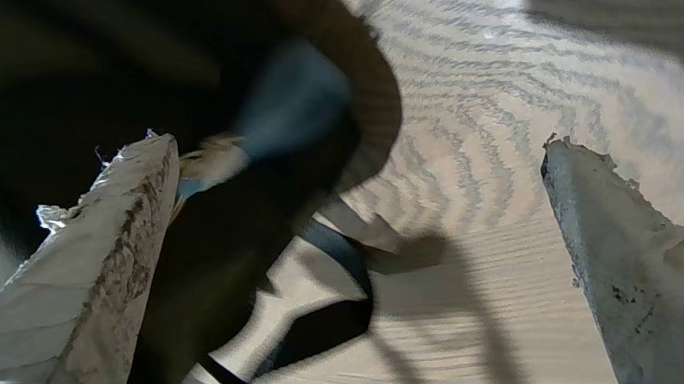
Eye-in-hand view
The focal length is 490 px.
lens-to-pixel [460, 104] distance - 231 millimeters.
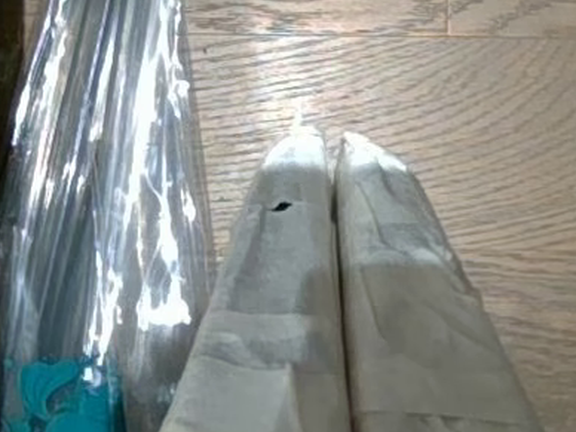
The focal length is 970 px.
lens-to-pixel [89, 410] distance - 494 millimeters.
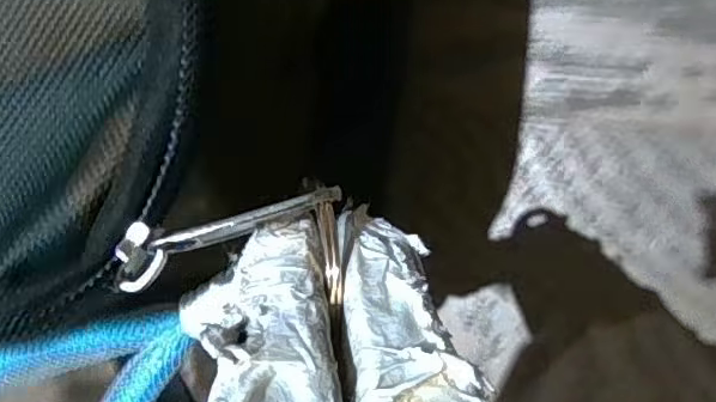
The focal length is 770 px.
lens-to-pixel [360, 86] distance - 253 millimeters.
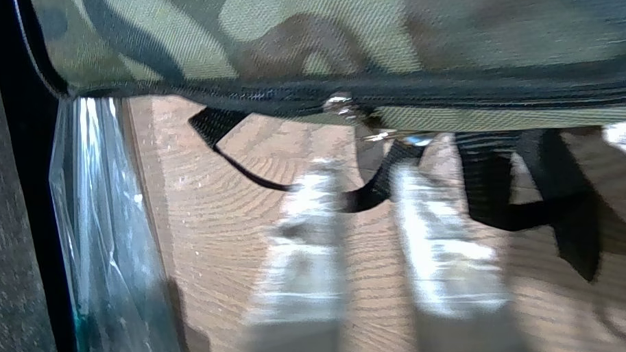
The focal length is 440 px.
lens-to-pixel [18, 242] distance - 520 millimeters.
